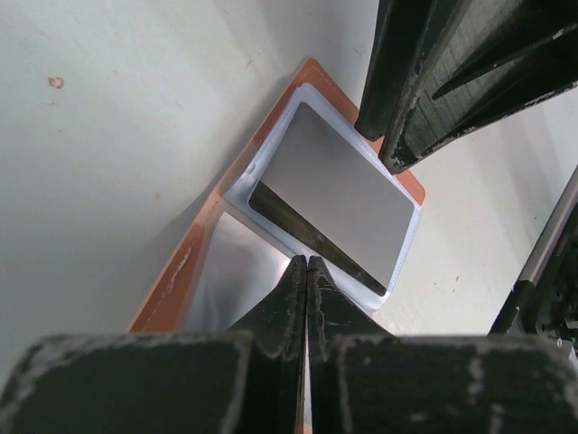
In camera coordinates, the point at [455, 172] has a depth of 254 millimetres.
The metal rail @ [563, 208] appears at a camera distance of 351 millimetres.
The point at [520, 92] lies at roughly 144 millimetres from the camera.
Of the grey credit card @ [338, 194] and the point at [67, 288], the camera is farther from the grey credit card @ [338, 194].
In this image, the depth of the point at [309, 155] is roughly 168 millimetres.
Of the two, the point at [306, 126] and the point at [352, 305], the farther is the point at [306, 126].
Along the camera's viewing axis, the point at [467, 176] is 262 millimetres out.
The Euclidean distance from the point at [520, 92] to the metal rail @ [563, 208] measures 271 millimetres.
